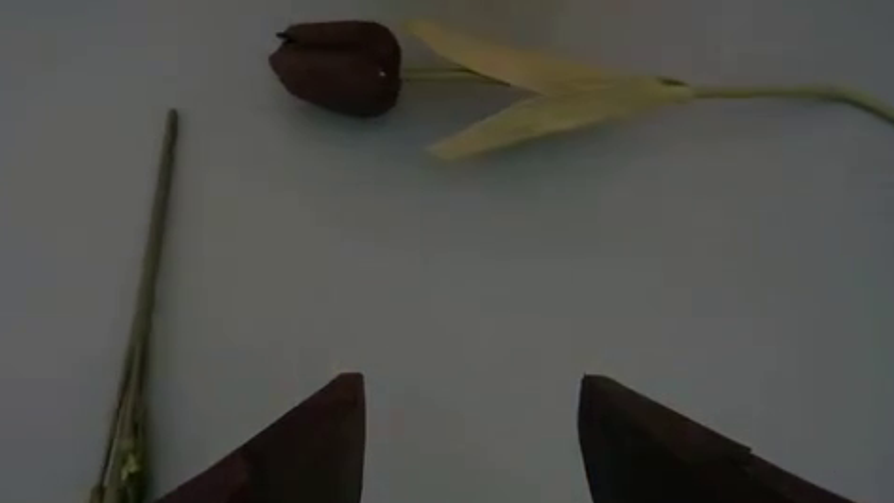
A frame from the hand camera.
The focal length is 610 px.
[request] How far off is the thin green stem at x=140, y=333 from the hand's fingertips? Answer in inches. Use a full sentence.
[reply] From the fingertips, the distance to the thin green stem at x=140, y=333 comes to 5.9 inches.
